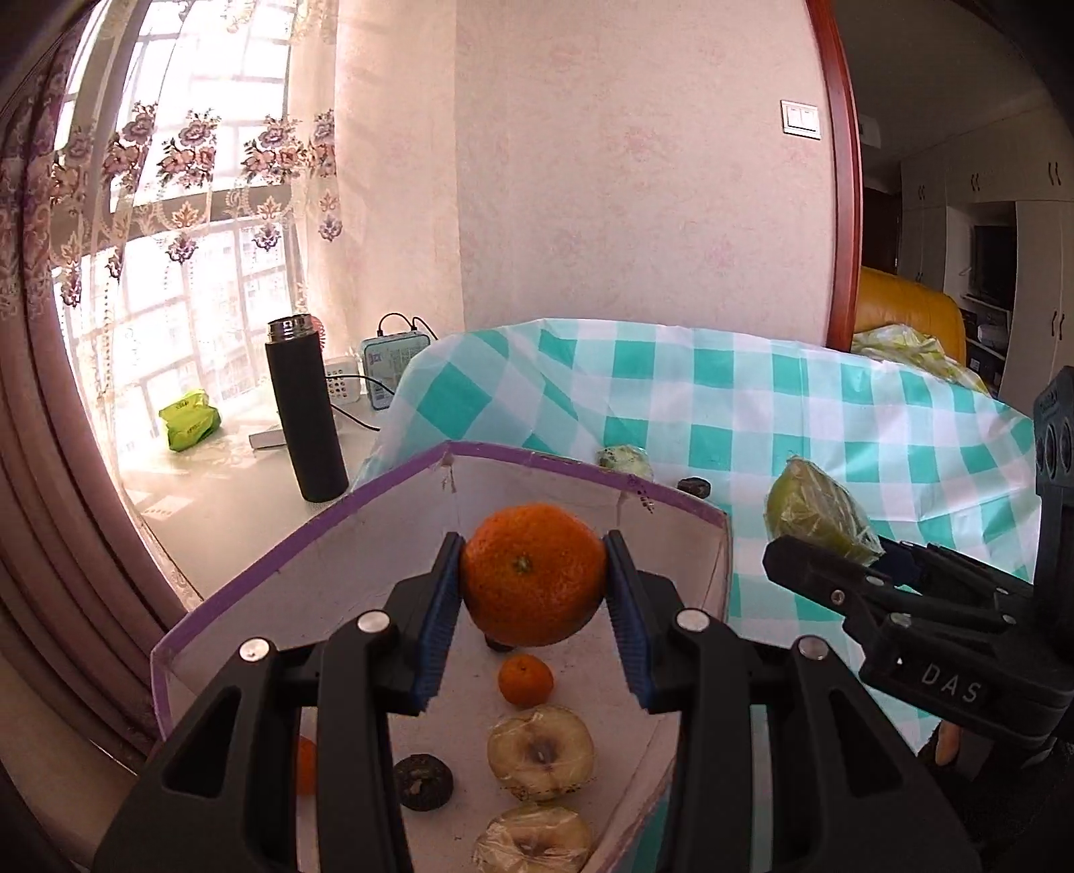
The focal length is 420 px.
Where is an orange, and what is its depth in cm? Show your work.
Position in the image: (531, 565)
Edges: (461, 575), (604, 575)
Apparent size = 604 - 461 = 143 px
True size: about 3.6 cm
Distance from the camera = focal length * true size / apparent size = 420 * 3.6 / 143 = 10.6 cm
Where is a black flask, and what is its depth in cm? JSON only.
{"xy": [293, 350], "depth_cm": 37.1}
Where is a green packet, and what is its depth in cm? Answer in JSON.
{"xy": [188, 420], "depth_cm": 58.3}
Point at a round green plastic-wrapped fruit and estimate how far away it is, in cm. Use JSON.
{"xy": [807, 504], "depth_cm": 13.0}
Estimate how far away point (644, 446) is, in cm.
51.9
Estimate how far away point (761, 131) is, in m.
0.608
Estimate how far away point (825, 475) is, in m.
0.146
